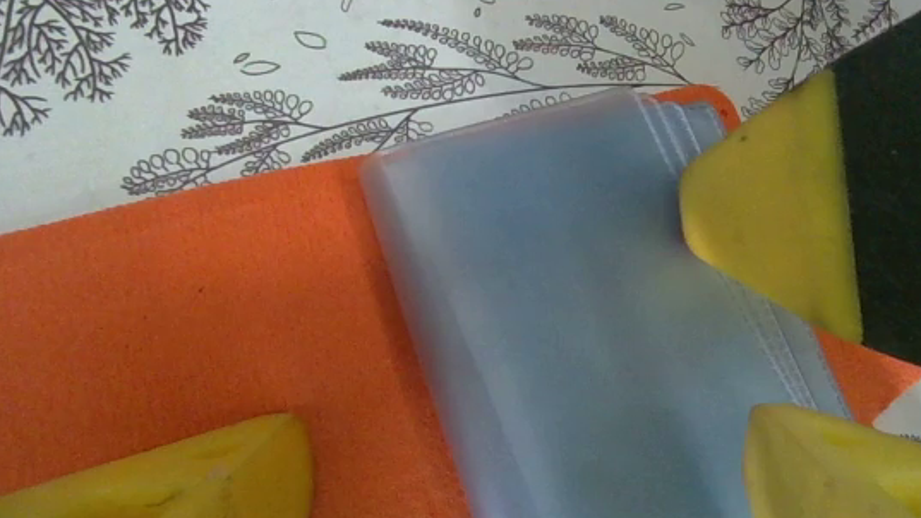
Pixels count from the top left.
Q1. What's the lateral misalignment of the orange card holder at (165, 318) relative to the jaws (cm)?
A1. Left 5.3 centimeters

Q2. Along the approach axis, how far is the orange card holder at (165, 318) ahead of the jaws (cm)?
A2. 1.0 centimeters

